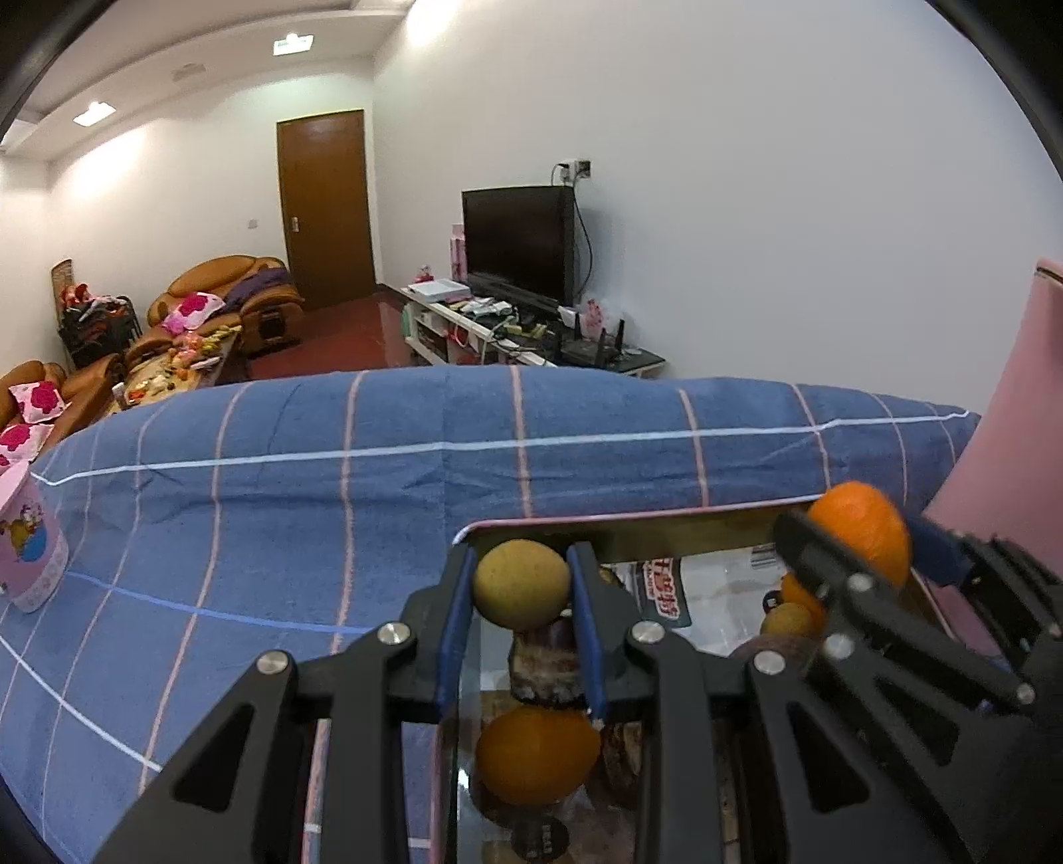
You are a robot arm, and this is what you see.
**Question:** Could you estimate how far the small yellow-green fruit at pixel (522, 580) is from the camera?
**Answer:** approximately 10 cm

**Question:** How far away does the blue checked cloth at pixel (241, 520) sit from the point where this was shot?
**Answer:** approximately 19 cm

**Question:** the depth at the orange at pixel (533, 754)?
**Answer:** approximately 9 cm

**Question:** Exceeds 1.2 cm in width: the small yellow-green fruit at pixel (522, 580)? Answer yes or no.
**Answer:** yes

